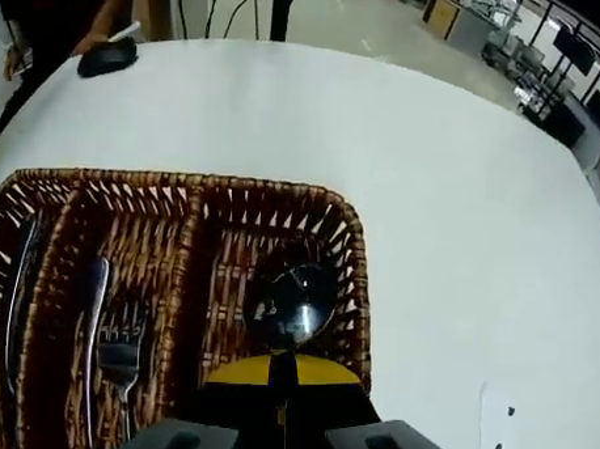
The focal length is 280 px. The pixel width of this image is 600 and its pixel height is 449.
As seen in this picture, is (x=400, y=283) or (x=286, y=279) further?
(x=400, y=283)

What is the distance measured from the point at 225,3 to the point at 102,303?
14.239 ft

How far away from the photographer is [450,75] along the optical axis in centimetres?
251.4

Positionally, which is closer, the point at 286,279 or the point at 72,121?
the point at 286,279

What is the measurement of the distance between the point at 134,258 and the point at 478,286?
0.26m

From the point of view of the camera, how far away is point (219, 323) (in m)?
0.14

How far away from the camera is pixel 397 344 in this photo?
0.16 m

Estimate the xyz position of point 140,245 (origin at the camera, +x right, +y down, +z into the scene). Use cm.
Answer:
(-10.3, 1.3, 15.8)

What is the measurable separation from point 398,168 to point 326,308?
0.17 m

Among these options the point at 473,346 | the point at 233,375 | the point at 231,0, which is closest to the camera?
the point at 233,375

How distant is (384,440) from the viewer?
51 mm

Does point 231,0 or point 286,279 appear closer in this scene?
point 286,279

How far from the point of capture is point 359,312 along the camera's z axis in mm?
116

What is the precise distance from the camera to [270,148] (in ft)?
0.74

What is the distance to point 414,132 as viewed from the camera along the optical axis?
0.28m

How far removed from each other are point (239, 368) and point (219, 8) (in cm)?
407.8

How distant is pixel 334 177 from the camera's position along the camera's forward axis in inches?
8.66

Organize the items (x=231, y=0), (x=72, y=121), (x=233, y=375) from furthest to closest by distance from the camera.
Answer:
(x=231, y=0), (x=72, y=121), (x=233, y=375)

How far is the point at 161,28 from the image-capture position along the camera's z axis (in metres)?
1.26

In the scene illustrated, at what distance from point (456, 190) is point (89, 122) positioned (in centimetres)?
38.8

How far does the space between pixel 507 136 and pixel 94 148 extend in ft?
1.85

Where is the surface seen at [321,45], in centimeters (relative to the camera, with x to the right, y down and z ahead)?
(24.2, -174.8, 228.0)

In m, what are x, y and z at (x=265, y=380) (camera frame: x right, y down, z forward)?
(-0.011, 0.052, 0.082)
